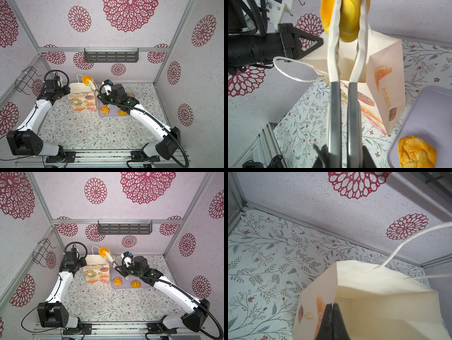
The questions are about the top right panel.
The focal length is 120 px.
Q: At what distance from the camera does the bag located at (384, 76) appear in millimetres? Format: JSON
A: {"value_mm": 244}
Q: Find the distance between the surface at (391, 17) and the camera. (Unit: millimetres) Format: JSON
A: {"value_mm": 551}
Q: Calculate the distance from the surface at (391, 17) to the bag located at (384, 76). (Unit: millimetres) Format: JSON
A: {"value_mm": 441}
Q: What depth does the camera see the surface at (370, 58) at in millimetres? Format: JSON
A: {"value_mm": 202}
